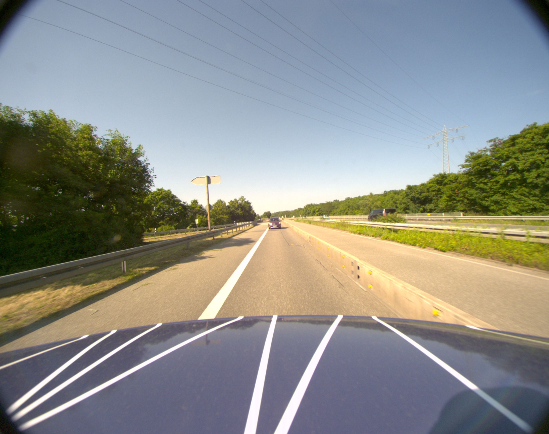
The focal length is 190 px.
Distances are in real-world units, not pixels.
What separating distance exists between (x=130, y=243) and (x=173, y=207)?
29793mm

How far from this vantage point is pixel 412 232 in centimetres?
1162

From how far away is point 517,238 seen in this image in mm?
5890

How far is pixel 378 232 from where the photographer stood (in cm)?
1300

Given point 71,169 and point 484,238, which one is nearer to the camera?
point 484,238

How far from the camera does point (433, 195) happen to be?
32.5m

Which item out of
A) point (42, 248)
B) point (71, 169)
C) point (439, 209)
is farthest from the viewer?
point (439, 209)

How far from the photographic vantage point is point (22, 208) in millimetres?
7530

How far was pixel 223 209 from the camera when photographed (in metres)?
49.3

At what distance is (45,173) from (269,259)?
34.4 feet

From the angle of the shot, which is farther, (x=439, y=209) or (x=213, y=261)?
(x=439, y=209)

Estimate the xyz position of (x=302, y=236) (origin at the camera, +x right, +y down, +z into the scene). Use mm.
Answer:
(1866, 1171, 13280)

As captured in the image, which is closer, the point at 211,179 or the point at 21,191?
the point at 21,191

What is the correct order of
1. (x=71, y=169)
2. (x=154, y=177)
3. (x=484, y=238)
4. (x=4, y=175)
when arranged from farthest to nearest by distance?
(x=154, y=177) > (x=71, y=169) > (x=4, y=175) > (x=484, y=238)

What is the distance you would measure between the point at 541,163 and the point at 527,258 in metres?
22.3

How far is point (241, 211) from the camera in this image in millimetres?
59533

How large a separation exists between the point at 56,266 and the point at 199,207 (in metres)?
38.1

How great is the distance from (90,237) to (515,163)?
34.1 meters

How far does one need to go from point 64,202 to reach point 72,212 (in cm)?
51

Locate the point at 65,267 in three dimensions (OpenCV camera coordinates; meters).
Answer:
(-8.56, 1.96, 7.84)

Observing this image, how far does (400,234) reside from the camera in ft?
35.6

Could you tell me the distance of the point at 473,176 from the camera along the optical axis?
78.5 ft

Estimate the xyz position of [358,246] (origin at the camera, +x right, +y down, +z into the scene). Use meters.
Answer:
(4.27, 1.41, 9.88)
